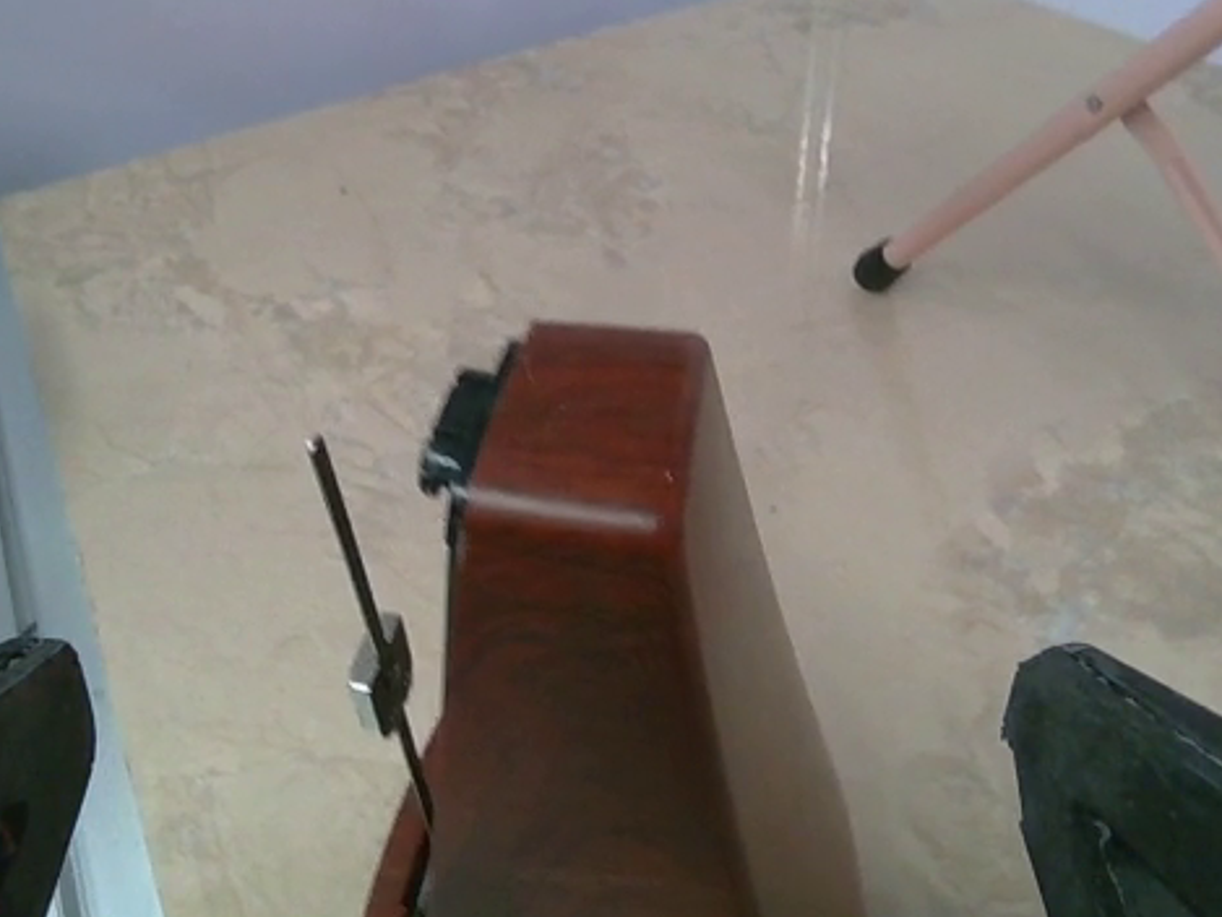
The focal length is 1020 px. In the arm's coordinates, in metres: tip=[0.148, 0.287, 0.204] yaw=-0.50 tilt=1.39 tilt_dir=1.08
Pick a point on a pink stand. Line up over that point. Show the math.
Pink stand: pixel (1197, 32)
Spot straight below the gripper: below the picture
Gap right in the picture ≈ 0.184 m
Gap up in the picture ≈ 0.231 m
Picture right, in the arm's axes = (cos(yaw), sin(yaw)) = (cos(-0.50), sin(-0.50)) = (0.878, -0.479)
Picture up, in the arm's axes = (-sin(yaw), cos(yaw)) = (0.479, 0.878)
Move = gap right × picture right + gap up × picture up = 0.184 × (0.878, -0.479) + 0.231 × (0.479, 0.878) = (0.272, 0.115) m
Goal = tip + move = (0.148, 0.287) + (0.272, 0.115) = (0.420, 0.402) m
Distance to move = √(0.272² + 0.115²) = 0.295 m
Lined up before the move (within 0.02 m)? 0.295 ≥ 0.02, so no
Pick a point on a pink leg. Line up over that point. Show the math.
Pink leg: pixel (1079, 115)
Spot straight below the gripper: below the picture
Gap right in the picture ≈ 0.170 m
Gap up in the picture ≈ 0.258 m
Picture right, in the arm's axes = (cos(yaw), sin(yaw)) = (cos(-0.50), sin(-0.50)) = (0.878, -0.479)
Picture up, in the arm's axes = (-sin(yaw), cos(yaw)) = (0.479, 0.878)
Move = gap right × picture right + gap up × picture up = 0.170 × (0.878, -0.479) + 0.258 × (0.479, 0.878) = (0.273, 0.145) m
Goal = tip + move = (0.148, 0.287) + (0.273, 0.145) = (0.421, 0.432) m
Distance to move = √(0.273² + 0.145²) = 0.309 m
Lined up before the move (within 0.02 m)? 0.309 ≥ 0.02, so no
